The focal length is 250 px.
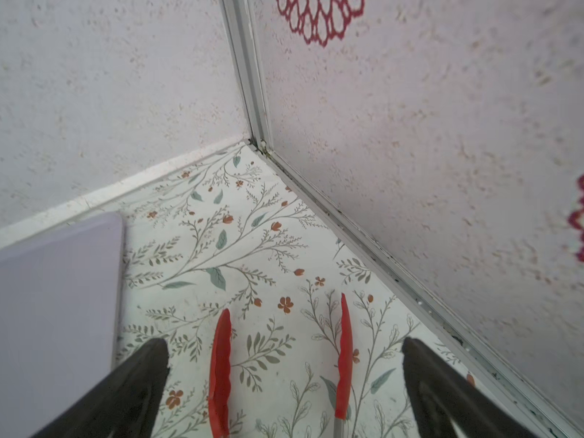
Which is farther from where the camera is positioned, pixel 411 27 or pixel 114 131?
pixel 114 131

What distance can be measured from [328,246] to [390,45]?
205mm

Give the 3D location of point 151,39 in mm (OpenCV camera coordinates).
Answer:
(-212, -253, 357)

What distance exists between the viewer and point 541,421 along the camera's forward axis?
0.220m

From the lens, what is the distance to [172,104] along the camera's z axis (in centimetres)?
42.0

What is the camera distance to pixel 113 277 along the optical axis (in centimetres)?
30.5

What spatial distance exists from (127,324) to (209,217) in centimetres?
15.8

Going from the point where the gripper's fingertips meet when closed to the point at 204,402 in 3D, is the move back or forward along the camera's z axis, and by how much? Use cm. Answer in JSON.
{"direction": "forward", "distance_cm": 12.4}

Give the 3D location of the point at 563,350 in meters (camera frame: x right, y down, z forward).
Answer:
(0.222, 0.101, 0.208)

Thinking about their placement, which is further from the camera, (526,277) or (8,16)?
(8,16)

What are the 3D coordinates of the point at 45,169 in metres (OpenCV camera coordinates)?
(-0.388, -0.073, 0.373)

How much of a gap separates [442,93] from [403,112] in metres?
0.040

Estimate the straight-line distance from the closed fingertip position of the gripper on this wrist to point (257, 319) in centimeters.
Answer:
17.7

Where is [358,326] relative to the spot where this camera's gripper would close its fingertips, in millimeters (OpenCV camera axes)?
(70, 52, 155)

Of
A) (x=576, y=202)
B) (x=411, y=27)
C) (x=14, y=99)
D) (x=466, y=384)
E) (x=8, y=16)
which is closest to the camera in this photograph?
(x=466, y=384)

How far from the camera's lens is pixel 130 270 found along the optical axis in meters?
0.314

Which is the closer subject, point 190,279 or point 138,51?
point 190,279

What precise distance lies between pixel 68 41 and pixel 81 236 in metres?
0.250

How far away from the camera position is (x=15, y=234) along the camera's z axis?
392 mm

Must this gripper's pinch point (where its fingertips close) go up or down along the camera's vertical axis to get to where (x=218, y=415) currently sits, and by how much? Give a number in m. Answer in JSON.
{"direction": "down", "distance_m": 0.097}

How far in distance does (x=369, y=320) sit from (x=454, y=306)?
0.369 ft

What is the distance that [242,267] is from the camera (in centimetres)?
30.4

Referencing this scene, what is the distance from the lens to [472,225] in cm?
22.8

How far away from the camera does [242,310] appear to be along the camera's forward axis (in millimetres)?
269

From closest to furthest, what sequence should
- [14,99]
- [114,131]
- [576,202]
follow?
[576,202]
[14,99]
[114,131]

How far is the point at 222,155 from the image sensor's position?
462mm

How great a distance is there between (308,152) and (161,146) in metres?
0.275
